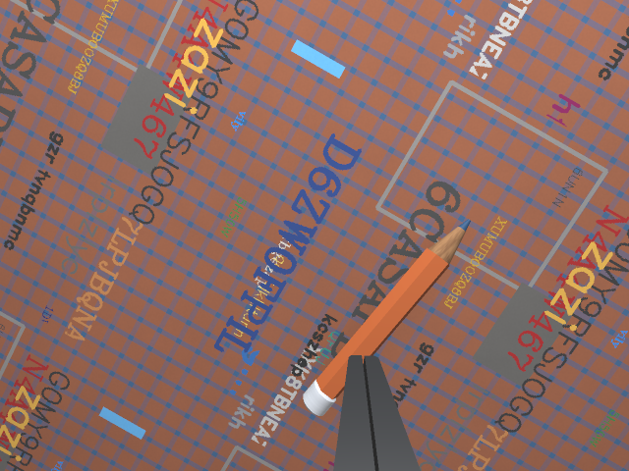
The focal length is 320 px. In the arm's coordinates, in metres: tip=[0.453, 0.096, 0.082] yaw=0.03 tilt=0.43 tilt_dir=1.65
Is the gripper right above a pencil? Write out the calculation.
Pencil: at (384, 319)
Going straight down, the gripper lands at: (354, 320)
Error right in the picture ≈ 0.009 m
Error up in the picture ≈ 0.004 m
Picture right, in the arm's axes = (cos(yaw), sin(yaw)) = (cos(0.03), sin(0.03)) = (1.000, 0.030)
Picture up, in the arm's axes = (-sin(yaw), cos(yaw)) = (-0.030, 1.000)
Move = error right × picture right + error up × picture up = 0.009 × (1.000, 0.030) + 0.004 × (-0.030, 1.000) = (0.009, 0.004) m
New position = tip + move = (0.453, 0.096) + (0.009, 0.004) = (0.462, 0.100) m
Distance to move = √(0.009² + 0.004²) = 0.010 m
Lined up (within 0.02 m)? 0.010 < 0.02, so yes
